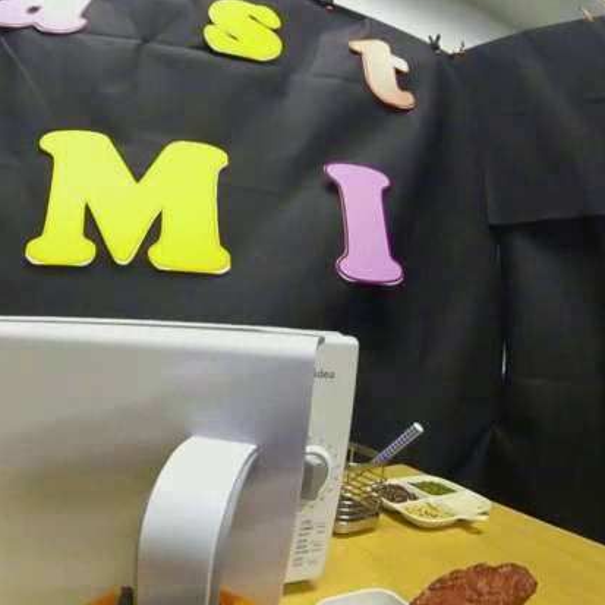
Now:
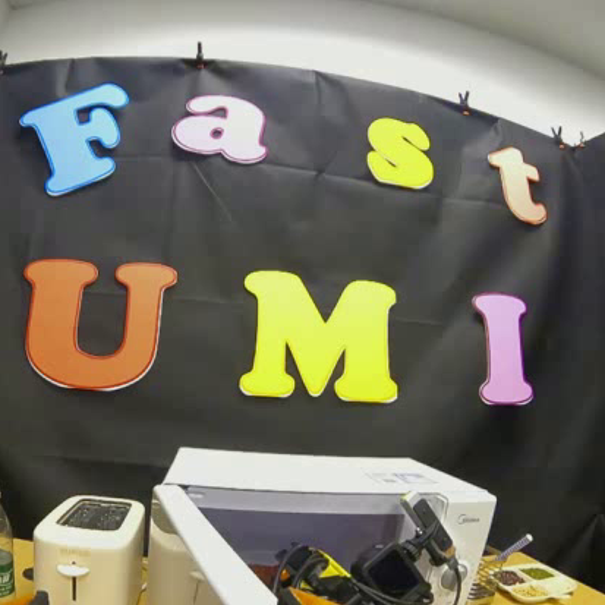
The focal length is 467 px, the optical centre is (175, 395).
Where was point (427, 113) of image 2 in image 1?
[283, 2]
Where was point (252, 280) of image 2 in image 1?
[49, 140]
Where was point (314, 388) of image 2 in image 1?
[121, 255]
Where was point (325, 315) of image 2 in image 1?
[138, 175]
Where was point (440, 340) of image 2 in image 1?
[283, 209]
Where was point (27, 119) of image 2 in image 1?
out of view
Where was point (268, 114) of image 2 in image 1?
out of view
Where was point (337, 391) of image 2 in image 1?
[151, 259]
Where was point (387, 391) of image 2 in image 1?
[216, 260]
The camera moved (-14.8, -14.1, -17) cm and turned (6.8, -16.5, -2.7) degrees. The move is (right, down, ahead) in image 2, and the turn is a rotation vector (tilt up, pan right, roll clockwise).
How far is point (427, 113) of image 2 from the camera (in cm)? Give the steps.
Same point in image 1: (283, 2)
Lens distortion: too large to triangulate
Estimated depth ≈ 90.3 cm
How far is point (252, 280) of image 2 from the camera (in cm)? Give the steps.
Same point in image 1: (49, 140)
Lens distortion: too large to triangulate
Estimated depth ≈ 91.0 cm
